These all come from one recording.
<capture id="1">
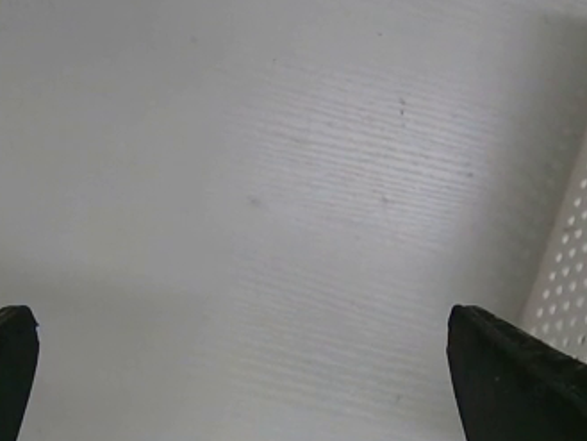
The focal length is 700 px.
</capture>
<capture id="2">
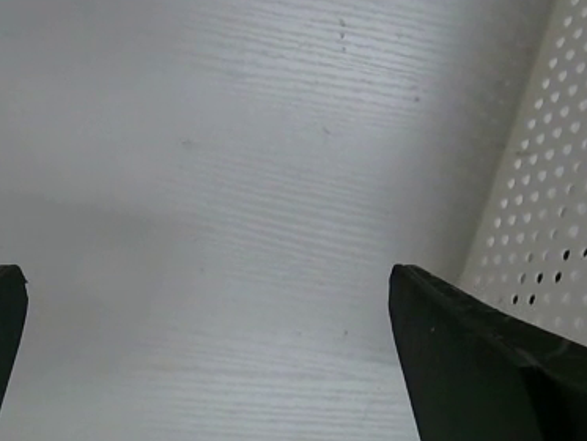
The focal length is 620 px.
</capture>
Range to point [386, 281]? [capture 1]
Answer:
32.9 centimeters
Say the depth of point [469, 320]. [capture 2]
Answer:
10.7 centimeters
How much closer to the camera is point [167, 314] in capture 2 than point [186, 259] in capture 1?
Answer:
4.3 centimeters
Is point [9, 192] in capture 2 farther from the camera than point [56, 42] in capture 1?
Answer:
no
